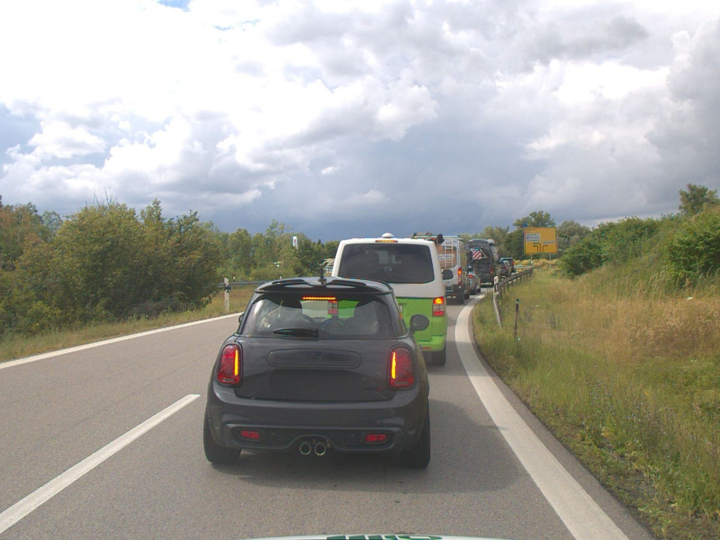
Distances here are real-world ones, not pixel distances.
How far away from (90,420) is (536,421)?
175 inches

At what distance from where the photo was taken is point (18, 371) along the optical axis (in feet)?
34.6

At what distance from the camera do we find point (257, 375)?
5.31 metres

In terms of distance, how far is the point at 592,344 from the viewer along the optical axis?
15.8 meters

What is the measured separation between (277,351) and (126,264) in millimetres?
24177

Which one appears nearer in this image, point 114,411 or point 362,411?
point 362,411

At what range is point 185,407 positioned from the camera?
26.1 ft

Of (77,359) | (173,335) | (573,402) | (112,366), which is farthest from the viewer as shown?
(173,335)

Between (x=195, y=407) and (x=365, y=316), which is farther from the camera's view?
(x=195, y=407)

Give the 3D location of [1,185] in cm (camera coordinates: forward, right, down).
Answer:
(7565, -3776, -845)

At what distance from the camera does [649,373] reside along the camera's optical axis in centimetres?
1191

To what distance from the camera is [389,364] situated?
5.22 m

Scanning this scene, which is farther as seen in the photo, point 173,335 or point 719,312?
point 173,335

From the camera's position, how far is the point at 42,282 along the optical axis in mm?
24741

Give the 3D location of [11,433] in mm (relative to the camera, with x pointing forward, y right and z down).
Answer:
(6669, -3224, 1437)

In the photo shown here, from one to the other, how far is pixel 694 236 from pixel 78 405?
2141 centimetres

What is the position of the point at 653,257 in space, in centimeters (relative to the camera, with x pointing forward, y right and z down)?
(3179, 1274, -53)

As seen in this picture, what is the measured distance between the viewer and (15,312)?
23.4 metres

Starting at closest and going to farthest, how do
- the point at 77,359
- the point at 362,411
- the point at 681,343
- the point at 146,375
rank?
1. the point at 362,411
2. the point at 146,375
3. the point at 77,359
4. the point at 681,343

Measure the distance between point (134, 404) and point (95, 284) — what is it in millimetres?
21657

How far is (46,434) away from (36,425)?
45 cm

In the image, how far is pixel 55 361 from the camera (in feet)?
37.9

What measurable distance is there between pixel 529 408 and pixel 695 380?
3.98 meters
